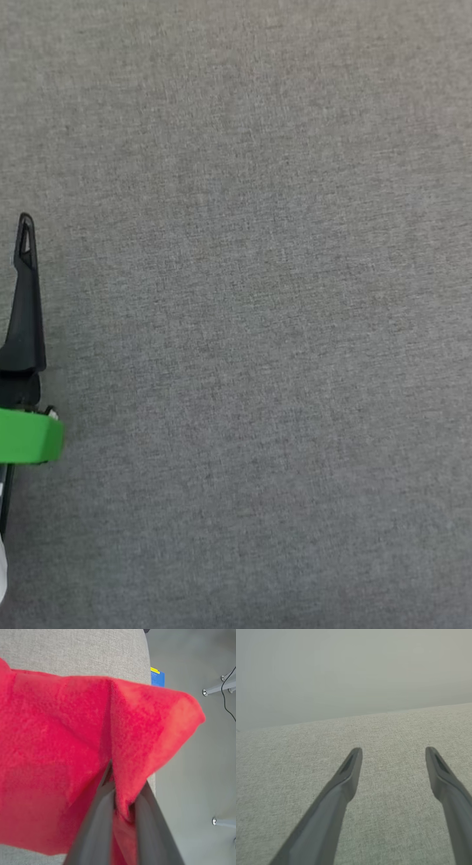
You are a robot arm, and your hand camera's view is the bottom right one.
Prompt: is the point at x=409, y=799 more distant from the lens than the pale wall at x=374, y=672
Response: nope

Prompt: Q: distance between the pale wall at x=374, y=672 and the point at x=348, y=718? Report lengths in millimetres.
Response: I get 230 millimetres.

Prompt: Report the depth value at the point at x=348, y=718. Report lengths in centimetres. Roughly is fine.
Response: Depth: 30 centimetres.

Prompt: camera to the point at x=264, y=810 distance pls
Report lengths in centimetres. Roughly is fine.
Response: The point at x=264, y=810 sits about 15 centimetres away.

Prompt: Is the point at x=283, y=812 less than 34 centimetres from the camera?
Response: yep

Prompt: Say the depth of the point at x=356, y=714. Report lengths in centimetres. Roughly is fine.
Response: That's 53 centimetres.

